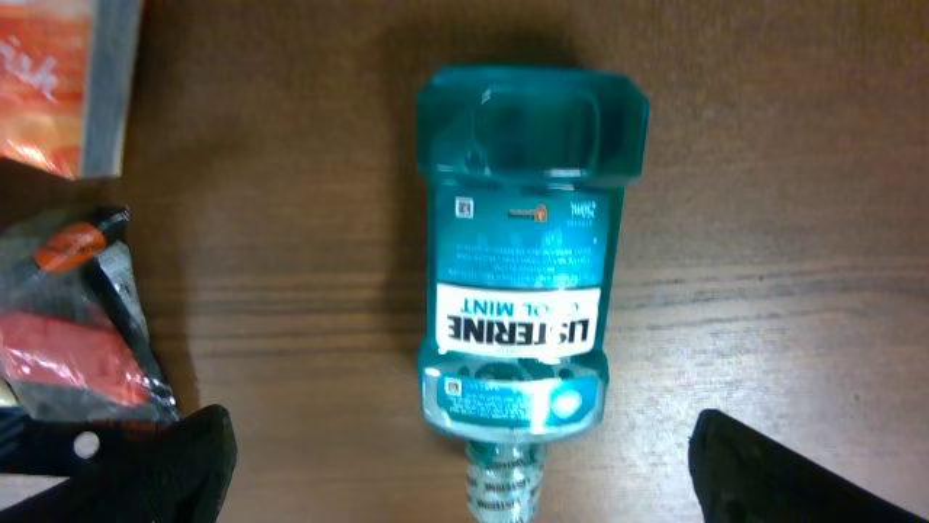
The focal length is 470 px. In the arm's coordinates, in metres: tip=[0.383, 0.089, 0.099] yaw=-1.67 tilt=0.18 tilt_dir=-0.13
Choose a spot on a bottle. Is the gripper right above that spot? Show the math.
Bottle: at (530, 147)
Where the gripper would land: (459, 309)
Error right in the picture ≈ 0.022 m
Error up in the picture ≈ 0.055 m
Picture right, in the arm's axes = (cos(yaw), sin(yaw)) = (cos(-1.67), sin(-1.67)) = (-0.099, -0.995)
Picture up, in the arm's axes = (-sin(yaw), cos(yaw)) = (0.995, -0.099)
Move = error right × picture right + error up × picture up = 0.022 × (-0.099, -0.995) + 0.055 × (0.995, -0.099) = (0.053, -0.027) m
Goal = tip + move = (0.383, 0.089) + (0.053, -0.027) = (0.436, 0.062) m
Distance to move = √(0.053² + (-0.027)²) = 0.059 m
Lined up (within 0.02 m)? 0.059 ≥ 0.02, so no
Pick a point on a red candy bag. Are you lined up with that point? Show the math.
Red candy bag: at (68, 38)
Where the gripper would land: (459, 309)
Error right in the picture ≈ -0.123 m
Error up in the picture ≈ 0.088 m
Picture right, in the arm's axes = (cos(yaw), sin(yaw)) = (cos(-1.67), sin(-1.67)) = (-0.099, -0.995)
Picture up, in the arm's axes = (-sin(yaw), cos(yaw)) = (0.995, -0.099)
Move = error right × picture right + error up × picture up = -0.123 × (-0.099, -0.995) + 0.088 × (0.995, -0.099) = (0.100, 0.114) m
Goal = tip + move = (0.383, 0.089) + (0.100, 0.114) = (0.483, 0.203) m
Distance to move = √(0.100² + 0.114²) = 0.152 m
Lined up (within 0.02 m)? 0.152 ≥ 0.02, so no
